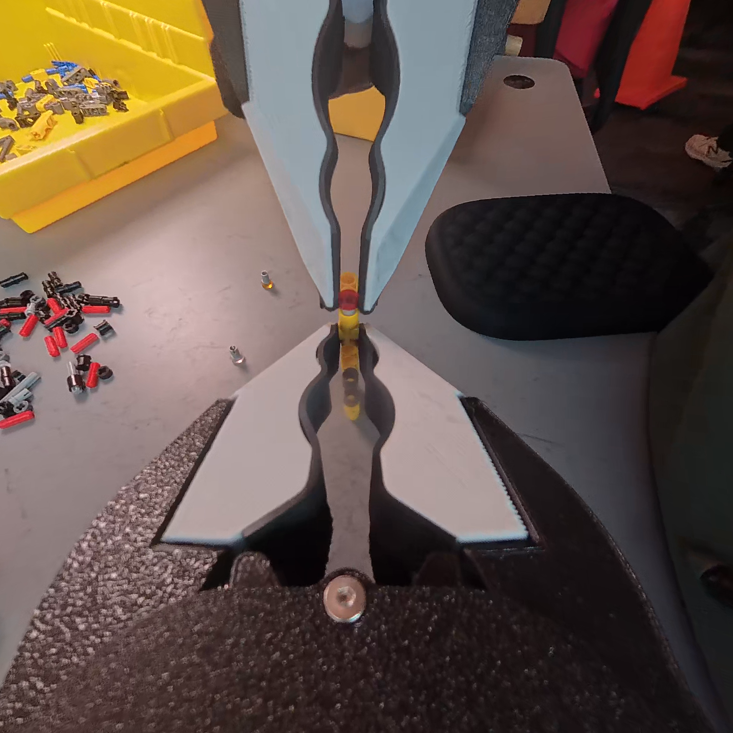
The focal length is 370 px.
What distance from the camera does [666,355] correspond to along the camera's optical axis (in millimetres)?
218

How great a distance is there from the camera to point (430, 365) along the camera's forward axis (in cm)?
22.7

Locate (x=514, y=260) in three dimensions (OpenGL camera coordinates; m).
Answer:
(0.099, 0.071, -0.248)

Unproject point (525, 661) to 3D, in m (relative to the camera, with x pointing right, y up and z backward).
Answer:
(0.020, -0.037, -0.047)

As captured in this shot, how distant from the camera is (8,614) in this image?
15.2 centimetres

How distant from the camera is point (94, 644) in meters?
0.049

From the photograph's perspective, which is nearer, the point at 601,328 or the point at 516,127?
the point at 601,328

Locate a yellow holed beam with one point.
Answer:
(348, 357)

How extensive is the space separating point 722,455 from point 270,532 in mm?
195

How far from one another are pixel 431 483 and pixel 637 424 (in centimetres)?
19.4

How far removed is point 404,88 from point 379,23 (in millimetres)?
19

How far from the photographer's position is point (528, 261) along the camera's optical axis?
0.247 meters

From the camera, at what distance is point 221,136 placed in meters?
0.361

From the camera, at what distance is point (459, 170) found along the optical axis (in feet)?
1.112

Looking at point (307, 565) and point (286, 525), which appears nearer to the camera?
point (286, 525)

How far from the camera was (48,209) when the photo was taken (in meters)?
0.274

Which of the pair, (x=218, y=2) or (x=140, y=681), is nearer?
(x=140, y=681)

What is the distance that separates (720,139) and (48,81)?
7.642 ft
